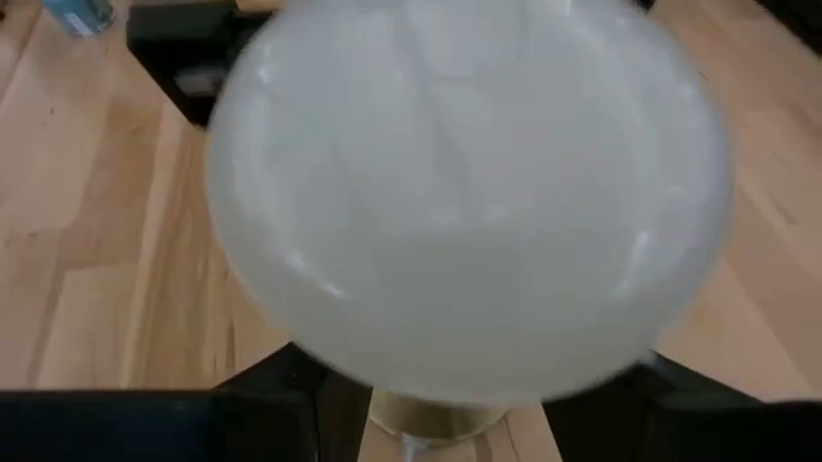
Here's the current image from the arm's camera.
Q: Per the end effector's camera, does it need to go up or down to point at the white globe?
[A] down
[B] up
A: B
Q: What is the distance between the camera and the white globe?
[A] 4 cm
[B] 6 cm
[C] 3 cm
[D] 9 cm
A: B
